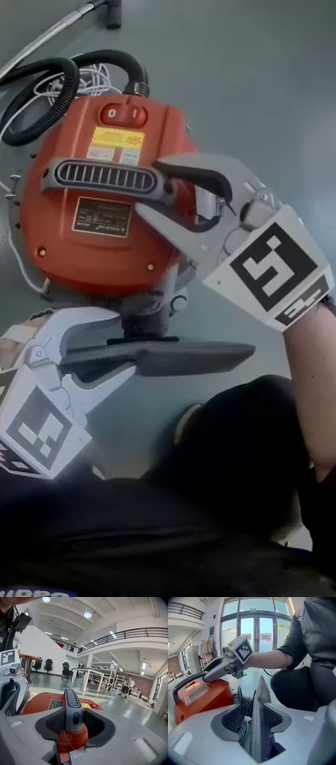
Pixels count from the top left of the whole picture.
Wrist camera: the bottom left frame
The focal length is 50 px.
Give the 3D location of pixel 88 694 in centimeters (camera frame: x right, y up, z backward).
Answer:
(13.6, -37.7, -141.9)

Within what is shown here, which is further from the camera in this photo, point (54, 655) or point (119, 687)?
point (119, 687)

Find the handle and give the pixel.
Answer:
(72, 706)

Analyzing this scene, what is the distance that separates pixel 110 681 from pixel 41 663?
178.93 inches

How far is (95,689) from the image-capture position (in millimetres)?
2227

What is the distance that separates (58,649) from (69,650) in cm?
215.6

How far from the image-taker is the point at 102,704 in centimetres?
102.1

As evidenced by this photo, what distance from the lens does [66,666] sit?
9.809ft

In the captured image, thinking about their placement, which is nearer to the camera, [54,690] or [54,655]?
[54,690]

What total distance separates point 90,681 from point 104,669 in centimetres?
164.1

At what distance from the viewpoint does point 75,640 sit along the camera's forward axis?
6.400m

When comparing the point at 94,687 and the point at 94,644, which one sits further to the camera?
the point at 94,644

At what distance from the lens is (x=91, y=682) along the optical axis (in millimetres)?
4201

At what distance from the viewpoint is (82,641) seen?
6.227 meters

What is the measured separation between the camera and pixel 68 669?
2.873 m

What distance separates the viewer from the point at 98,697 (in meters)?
1.354

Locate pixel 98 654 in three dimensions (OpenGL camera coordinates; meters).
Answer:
(1.265, 2.217, -4.146)

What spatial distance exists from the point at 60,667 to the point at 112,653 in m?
3.883
